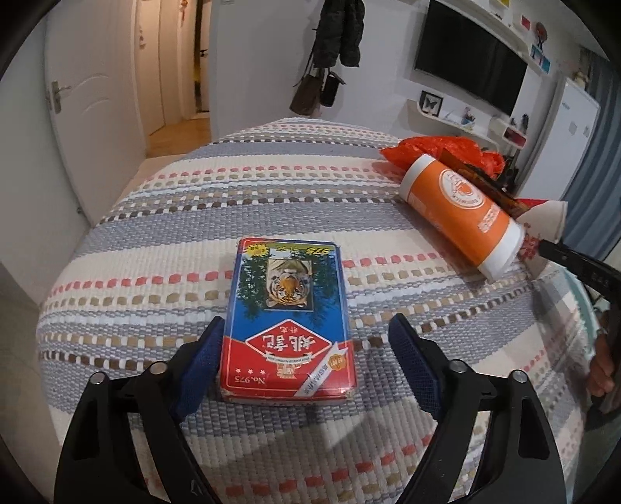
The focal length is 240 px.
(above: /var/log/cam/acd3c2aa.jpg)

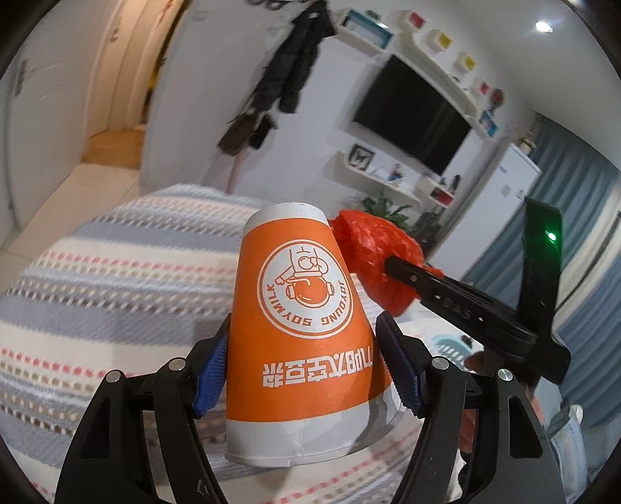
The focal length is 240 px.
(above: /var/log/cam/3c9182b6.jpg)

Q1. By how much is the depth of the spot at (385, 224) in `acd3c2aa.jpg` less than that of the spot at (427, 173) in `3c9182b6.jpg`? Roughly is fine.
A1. 1.78 m

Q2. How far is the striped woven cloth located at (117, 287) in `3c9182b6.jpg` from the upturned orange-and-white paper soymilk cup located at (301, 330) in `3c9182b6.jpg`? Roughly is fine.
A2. about 0.22 m

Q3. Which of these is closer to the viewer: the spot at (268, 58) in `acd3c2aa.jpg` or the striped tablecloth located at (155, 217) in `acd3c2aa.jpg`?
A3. the striped tablecloth located at (155, 217) in `acd3c2aa.jpg`

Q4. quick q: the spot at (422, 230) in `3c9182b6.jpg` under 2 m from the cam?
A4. no

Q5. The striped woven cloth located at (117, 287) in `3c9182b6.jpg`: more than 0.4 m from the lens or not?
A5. no

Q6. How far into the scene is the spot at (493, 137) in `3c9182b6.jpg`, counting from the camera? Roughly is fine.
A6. about 1.76 m

